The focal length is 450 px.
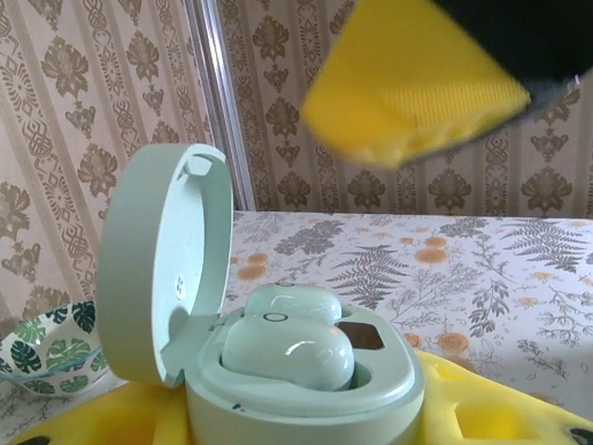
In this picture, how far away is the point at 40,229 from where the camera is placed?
0.54 meters

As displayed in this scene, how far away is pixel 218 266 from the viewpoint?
0.10 metres

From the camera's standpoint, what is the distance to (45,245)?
0.54m

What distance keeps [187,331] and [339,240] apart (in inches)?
23.06

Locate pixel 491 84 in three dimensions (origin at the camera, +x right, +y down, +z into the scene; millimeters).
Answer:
(51, -36, 116)

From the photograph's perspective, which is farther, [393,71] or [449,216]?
[449,216]

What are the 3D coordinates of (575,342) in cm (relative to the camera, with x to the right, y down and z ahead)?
(24.9, 10.7, 39.6)

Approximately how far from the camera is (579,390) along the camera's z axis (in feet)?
1.14

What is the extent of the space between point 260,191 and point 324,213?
0.559 feet

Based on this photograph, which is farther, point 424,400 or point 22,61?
point 22,61

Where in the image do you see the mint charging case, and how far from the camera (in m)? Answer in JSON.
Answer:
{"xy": [307, 403], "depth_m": 0.058}

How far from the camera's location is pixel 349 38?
4.35 inches

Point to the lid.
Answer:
(164,265)

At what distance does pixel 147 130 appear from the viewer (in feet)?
2.26

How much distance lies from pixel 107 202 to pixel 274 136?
326 mm

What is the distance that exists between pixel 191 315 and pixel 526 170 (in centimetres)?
68.9

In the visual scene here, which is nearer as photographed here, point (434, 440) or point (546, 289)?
point (434, 440)

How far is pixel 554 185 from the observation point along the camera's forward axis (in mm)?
660

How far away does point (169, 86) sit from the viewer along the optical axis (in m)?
0.73
